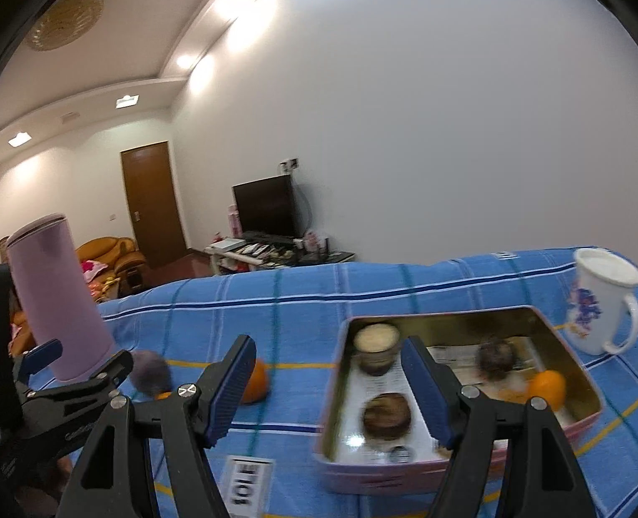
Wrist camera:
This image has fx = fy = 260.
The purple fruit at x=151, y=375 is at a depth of 7.7 inches.
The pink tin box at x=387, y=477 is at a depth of 3.8 inches.
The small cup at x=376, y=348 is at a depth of 8.3 inches.
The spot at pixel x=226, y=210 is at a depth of 108.3 inches.
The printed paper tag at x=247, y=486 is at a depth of 4.7 inches.
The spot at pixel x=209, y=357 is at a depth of 10.6 inches.
